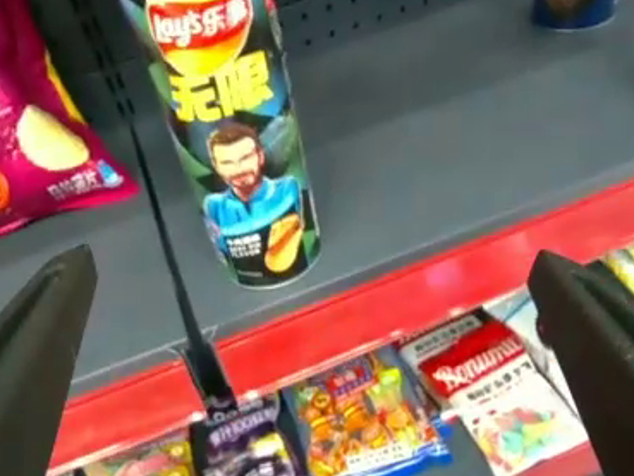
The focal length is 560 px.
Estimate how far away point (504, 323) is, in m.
0.714
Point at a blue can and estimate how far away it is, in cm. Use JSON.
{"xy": [590, 14], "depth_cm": 45.7}
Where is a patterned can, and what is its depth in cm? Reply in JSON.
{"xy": [200, 16], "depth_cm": 22.3}
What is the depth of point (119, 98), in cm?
50.5
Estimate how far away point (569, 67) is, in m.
0.434
